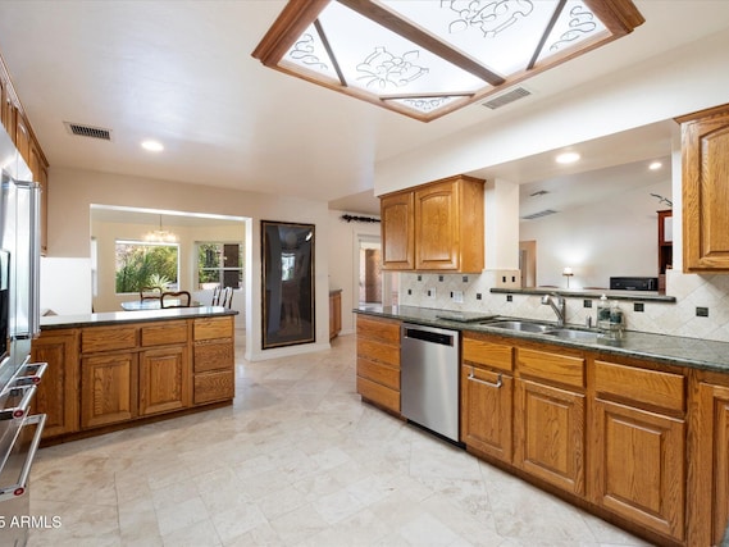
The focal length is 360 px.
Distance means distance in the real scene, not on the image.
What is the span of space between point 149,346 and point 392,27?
2918 mm

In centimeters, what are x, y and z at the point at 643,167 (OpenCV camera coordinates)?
(392, -149, 493)

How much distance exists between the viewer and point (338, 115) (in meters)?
2.62

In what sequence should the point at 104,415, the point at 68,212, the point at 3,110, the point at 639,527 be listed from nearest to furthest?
the point at 639,527 < the point at 3,110 < the point at 104,415 < the point at 68,212

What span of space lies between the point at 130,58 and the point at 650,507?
3342 millimetres

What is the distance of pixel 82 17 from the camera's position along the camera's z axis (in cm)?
165

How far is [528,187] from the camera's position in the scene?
5178 millimetres

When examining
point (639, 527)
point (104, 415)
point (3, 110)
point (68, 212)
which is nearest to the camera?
point (639, 527)

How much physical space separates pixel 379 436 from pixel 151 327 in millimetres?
2050

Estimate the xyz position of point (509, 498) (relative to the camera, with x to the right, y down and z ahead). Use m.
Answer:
(0.81, 1.26, 2.00)

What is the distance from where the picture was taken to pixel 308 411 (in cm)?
332

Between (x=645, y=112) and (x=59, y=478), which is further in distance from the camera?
(x=59, y=478)

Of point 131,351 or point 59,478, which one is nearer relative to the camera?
point 59,478

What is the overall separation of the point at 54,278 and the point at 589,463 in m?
4.89

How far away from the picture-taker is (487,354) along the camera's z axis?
2.32m

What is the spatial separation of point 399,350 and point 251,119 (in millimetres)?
2114

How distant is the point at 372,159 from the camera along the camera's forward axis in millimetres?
3639

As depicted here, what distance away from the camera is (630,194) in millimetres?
6812

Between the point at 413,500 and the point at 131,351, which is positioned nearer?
the point at 413,500

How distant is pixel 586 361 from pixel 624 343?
22 centimetres

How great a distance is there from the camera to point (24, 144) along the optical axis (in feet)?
8.80

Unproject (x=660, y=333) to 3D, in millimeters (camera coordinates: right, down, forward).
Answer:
(1714, 349, 2033)

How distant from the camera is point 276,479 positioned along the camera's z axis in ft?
7.38
